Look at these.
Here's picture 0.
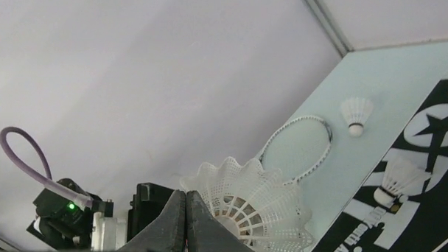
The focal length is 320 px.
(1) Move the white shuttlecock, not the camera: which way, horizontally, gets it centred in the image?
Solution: left
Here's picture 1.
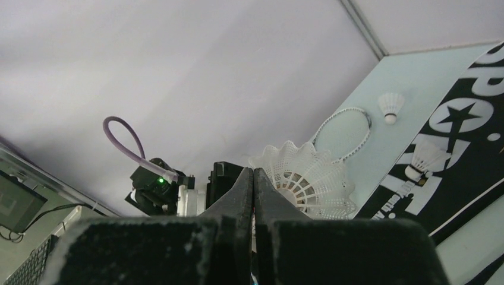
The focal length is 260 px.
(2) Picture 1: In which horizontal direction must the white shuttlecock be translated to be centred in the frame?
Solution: left
